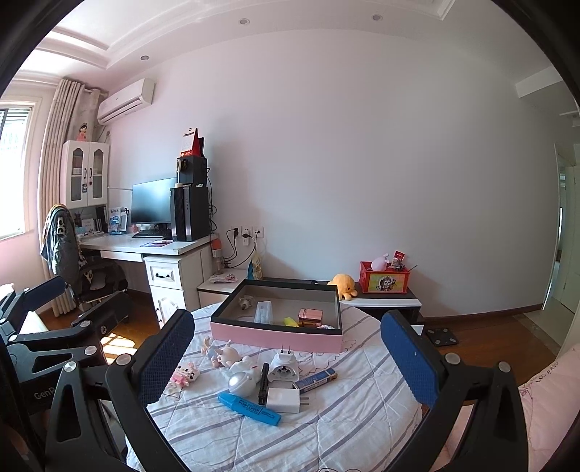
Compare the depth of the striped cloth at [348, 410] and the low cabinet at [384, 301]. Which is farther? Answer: the low cabinet
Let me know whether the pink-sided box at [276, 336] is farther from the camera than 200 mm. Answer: yes
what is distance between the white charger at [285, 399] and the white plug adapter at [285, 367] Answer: 69 mm
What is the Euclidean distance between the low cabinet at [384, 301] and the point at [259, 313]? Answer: 1090 mm
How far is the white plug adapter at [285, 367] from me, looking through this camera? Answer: 347 mm
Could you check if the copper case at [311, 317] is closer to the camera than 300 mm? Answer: no
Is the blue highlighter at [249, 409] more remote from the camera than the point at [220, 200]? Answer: no
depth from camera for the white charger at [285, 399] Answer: 282 mm
